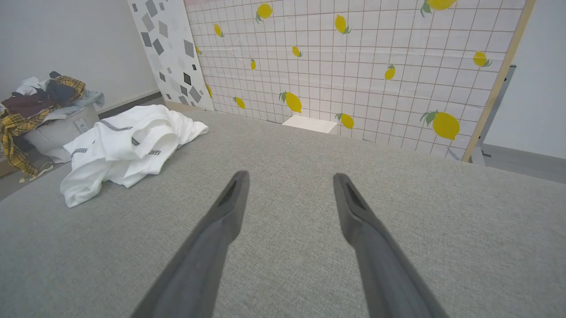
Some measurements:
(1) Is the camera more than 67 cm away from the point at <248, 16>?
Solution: yes
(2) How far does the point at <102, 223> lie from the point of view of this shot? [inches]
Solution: 10.2 in
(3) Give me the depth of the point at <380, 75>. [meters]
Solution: 0.745 m
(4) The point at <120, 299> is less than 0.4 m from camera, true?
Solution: yes
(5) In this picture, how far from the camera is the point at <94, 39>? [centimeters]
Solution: 148.1 cm
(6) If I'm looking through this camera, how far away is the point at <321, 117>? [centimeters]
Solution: 95.8 cm
